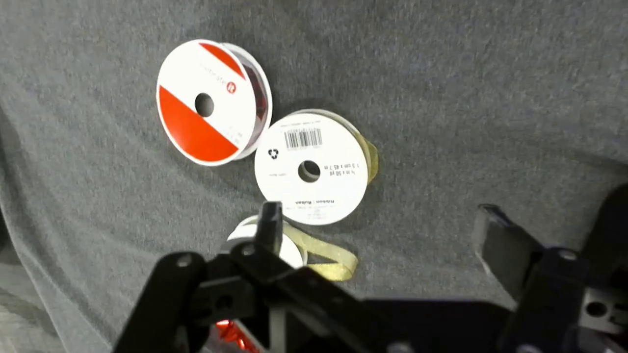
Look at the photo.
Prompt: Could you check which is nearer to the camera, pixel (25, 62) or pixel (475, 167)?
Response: pixel (475, 167)

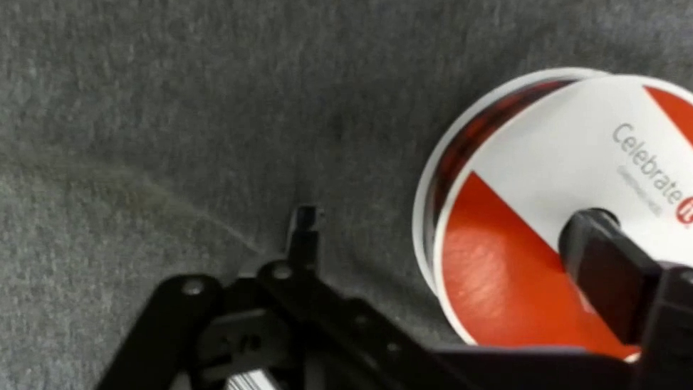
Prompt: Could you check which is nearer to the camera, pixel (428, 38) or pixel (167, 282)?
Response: pixel (167, 282)

